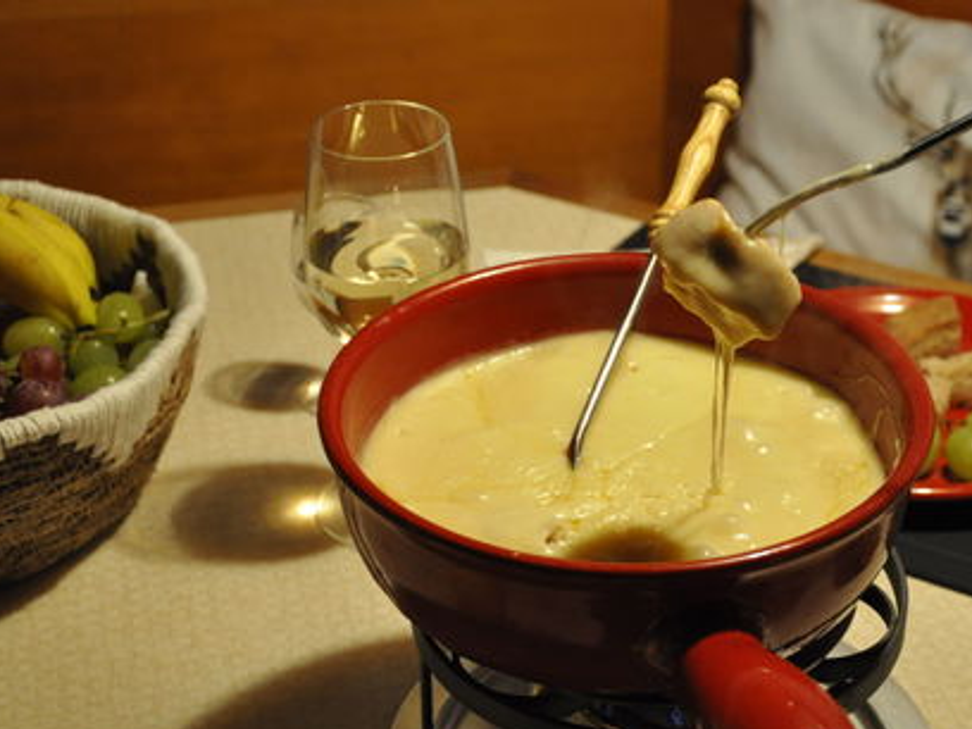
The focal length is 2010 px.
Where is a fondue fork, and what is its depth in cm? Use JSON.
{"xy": [675, 198], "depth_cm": 70.8}
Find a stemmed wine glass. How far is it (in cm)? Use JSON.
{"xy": [375, 220], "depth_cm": 88.6}
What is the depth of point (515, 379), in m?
0.736
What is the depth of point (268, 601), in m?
0.822
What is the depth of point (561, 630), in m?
0.601
